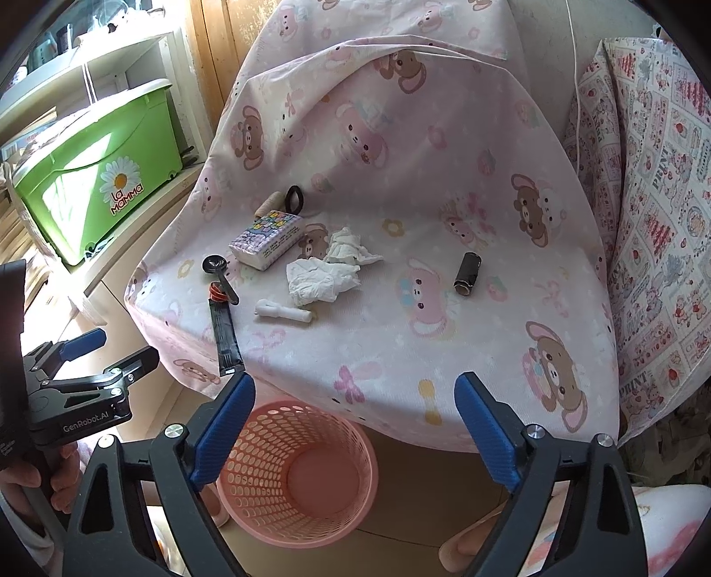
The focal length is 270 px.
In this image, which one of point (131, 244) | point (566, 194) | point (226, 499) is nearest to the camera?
point (566, 194)

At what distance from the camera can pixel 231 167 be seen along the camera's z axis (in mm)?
343

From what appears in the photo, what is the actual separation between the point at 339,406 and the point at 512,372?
0.440ft

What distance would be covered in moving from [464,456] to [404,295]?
45.0 centimetres

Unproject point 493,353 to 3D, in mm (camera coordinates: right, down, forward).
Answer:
(106, 41, 187)

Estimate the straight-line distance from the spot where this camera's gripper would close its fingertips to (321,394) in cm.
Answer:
8.0

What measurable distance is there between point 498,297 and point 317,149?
0.261 metres

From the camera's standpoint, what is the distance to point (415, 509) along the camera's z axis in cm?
41.9

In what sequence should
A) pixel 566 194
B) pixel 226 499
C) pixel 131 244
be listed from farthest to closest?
1. pixel 131 244
2. pixel 226 499
3. pixel 566 194

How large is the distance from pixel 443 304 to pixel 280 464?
1.603ft

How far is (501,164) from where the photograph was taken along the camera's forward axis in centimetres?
24.9

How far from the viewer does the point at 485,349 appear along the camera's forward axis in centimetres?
19.1

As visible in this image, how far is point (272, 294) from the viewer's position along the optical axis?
0.255 m

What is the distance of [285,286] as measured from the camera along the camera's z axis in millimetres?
260

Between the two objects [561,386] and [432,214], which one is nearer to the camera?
[561,386]

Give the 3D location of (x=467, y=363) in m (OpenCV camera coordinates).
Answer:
(0.082, 0.047, 0.185)

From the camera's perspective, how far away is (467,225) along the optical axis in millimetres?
295

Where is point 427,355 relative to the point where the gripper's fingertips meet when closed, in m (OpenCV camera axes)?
(0.052, 0.005, 0.065)

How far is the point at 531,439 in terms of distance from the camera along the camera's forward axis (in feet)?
0.203

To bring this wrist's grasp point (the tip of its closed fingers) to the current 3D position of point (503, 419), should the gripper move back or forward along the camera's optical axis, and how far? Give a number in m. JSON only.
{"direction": "back", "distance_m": 0.055}

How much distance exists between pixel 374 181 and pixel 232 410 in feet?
0.950

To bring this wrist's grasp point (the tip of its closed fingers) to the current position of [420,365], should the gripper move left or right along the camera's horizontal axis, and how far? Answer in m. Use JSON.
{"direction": "right", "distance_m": 0.046}

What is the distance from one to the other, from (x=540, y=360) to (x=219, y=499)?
25.82 inches

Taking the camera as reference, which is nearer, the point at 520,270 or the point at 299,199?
the point at 520,270

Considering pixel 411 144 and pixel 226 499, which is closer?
pixel 411 144

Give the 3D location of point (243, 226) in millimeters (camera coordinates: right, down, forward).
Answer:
(-156, -102, 349)

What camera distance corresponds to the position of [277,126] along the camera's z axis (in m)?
0.290
